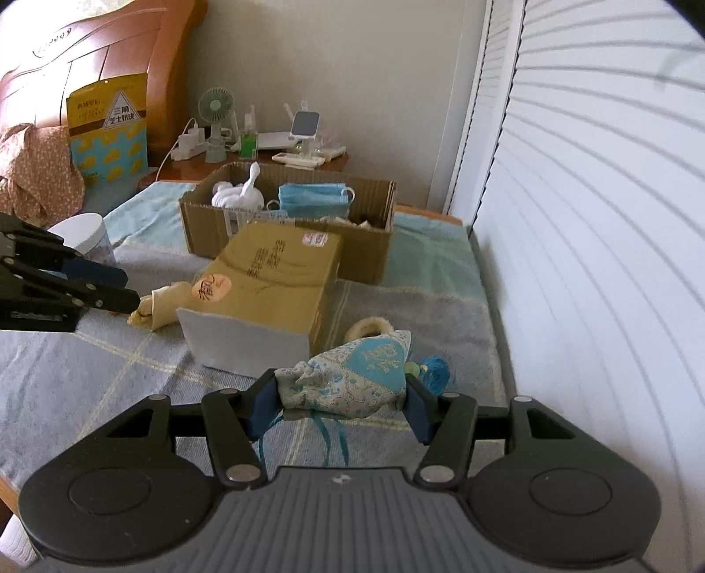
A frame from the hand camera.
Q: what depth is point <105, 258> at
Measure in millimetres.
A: 288 millimetres
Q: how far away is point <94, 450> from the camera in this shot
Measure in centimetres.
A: 5.1 centimetres
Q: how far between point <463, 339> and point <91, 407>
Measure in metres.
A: 0.322 metres
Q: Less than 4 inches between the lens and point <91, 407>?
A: No
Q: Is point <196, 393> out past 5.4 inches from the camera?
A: Yes
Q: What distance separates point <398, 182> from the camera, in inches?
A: 39.3 inches
